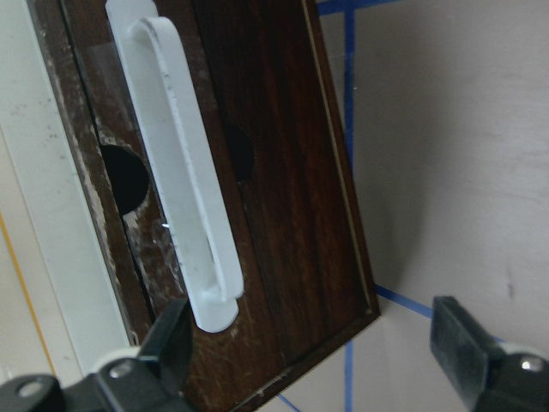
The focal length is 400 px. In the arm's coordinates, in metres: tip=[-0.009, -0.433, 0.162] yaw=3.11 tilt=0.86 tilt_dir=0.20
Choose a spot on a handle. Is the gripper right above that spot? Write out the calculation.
Handle: pixel (147, 40)
Spot straight below the gripper: (498, 198)
Error right in the image ≈ -0.130 m
Error up in the image ≈ 0.099 m
Image right, in the arm's axes = (cos(yaw), sin(yaw)) = (cos(3.11), sin(3.11)) = (-1.000, 0.032)
Image up, in the arm's axes = (-sin(yaw), cos(yaw)) = (-0.032, -1.000)
Move = error right × image right + error up × image up = -0.130 × (-1.000, 0.032) + 0.099 × (-0.032, -1.000) = (0.127, -0.103) m
New position = tip + move = (-0.009, -0.433) + (0.127, -0.103) = (0.118, -0.536) m
Length of the move = √(0.127² + (-0.103)²) = 0.164 m
Lined up (within 0.02 m)? 0.164 ≥ 0.02, so no
